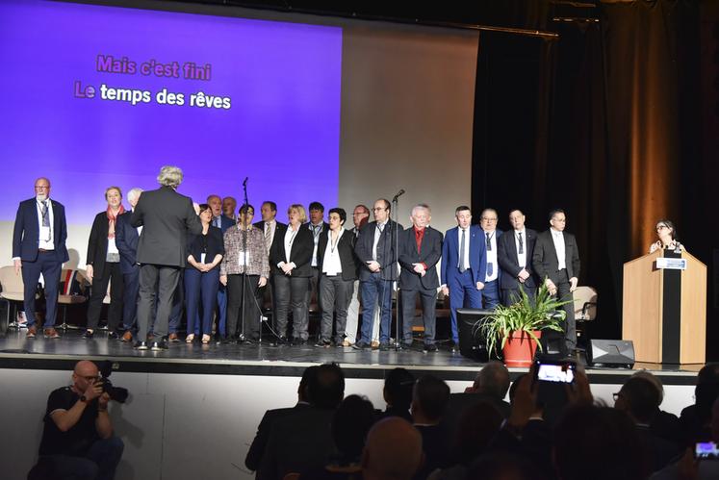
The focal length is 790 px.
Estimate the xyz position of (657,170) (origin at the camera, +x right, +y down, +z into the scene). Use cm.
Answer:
(316, -73, 841)

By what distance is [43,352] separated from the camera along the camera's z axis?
5.32m

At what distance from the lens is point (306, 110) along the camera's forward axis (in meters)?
9.30

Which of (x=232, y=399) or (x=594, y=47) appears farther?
(x=594, y=47)

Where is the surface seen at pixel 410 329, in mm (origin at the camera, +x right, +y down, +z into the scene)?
(486, 852, 7562)

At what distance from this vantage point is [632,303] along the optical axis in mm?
7082

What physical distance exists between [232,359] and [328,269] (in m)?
2.26

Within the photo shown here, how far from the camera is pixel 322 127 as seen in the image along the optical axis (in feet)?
30.7

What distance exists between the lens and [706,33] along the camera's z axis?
28.2ft

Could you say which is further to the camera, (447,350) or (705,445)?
(447,350)

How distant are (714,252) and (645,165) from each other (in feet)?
4.12

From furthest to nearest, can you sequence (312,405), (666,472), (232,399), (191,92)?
(191,92), (232,399), (312,405), (666,472)

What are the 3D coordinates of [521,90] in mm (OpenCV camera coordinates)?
(1969, -1817, 9672)

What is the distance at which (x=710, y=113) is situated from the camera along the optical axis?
27.8 ft

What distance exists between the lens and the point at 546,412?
3.32 metres

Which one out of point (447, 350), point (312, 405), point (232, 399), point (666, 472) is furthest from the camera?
point (447, 350)

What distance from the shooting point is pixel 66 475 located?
3879 millimetres

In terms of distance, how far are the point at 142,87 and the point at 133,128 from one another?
479 mm

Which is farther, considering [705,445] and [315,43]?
[315,43]

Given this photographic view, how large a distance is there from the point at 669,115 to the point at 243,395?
5659mm

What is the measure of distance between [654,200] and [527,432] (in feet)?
21.4

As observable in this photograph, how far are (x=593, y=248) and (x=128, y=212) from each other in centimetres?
516

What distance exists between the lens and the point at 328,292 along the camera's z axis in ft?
25.1
